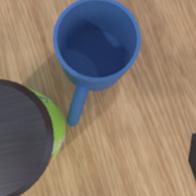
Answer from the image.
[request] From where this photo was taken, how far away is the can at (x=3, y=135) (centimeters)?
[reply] 17 cm
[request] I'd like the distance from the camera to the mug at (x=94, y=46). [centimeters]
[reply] 28 cm
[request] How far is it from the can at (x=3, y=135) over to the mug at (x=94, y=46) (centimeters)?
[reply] 15 cm
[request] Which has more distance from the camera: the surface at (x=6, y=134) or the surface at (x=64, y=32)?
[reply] the surface at (x=64, y=32)
